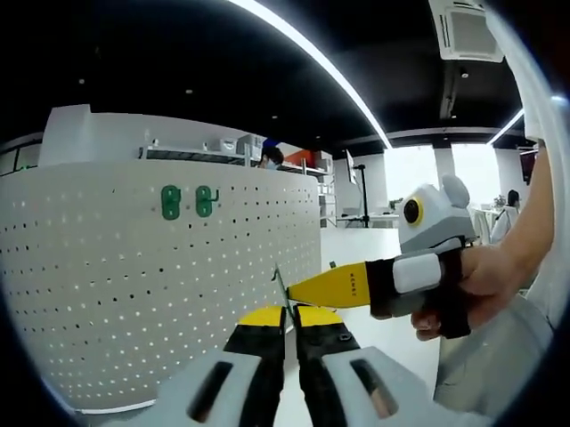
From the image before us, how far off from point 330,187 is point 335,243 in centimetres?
360.2

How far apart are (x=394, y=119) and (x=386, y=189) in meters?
2.087

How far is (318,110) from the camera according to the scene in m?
3.221

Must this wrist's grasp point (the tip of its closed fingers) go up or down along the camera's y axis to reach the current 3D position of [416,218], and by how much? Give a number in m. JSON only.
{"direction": "up", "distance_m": 0.050}

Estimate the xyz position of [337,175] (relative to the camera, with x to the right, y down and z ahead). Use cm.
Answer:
(146.1, -122.8, 531.7)

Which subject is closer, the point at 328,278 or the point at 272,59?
the point at 328,278

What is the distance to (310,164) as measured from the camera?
452.6 centimetres

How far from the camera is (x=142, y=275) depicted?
17.5 cm

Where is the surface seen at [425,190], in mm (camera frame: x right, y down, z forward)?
(127, -25, 139)

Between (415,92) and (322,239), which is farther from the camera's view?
(415,92)

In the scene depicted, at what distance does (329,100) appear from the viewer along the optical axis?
2898mm

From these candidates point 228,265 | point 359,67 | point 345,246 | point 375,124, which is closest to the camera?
point 228,265

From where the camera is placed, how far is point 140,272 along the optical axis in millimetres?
174

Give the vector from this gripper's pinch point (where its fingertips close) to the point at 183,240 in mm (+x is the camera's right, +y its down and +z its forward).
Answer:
(-137, -19, 102)

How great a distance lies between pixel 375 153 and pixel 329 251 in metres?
5.031

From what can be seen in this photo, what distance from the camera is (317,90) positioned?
255.2 centimetres

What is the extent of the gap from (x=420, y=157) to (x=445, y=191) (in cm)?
584.4

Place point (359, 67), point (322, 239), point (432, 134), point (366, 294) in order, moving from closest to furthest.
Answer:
point (366, 294) < point (322, 239) < point (359, 67) < point (432, 134)

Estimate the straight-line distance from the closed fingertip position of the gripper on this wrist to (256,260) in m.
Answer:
0.212

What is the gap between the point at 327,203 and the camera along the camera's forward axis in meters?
4.663

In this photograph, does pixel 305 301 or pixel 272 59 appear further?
pixel 272 59

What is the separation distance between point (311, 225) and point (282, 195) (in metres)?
0.127

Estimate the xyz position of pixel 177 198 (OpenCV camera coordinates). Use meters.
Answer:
(-0.145, -0.025, 0.219)

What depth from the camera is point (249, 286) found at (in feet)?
1.035

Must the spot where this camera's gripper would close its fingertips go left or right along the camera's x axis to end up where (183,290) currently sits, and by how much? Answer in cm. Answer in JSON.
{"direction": "left", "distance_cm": 14.2}

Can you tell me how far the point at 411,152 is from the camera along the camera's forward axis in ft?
14.552

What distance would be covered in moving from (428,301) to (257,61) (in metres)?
2.696
